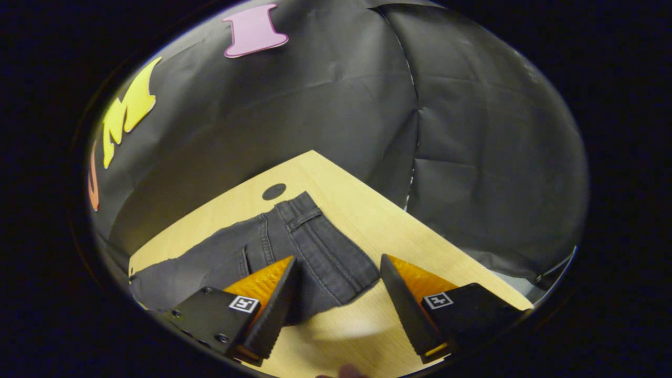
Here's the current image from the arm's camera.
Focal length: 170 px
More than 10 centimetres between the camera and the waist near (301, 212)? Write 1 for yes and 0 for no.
1
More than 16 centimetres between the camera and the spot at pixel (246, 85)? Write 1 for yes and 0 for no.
1
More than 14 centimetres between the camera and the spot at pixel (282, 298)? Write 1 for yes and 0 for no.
0
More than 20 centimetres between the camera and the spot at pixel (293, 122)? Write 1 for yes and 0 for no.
1
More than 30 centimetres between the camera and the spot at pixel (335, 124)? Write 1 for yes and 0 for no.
1
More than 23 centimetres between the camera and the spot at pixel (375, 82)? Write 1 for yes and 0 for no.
1
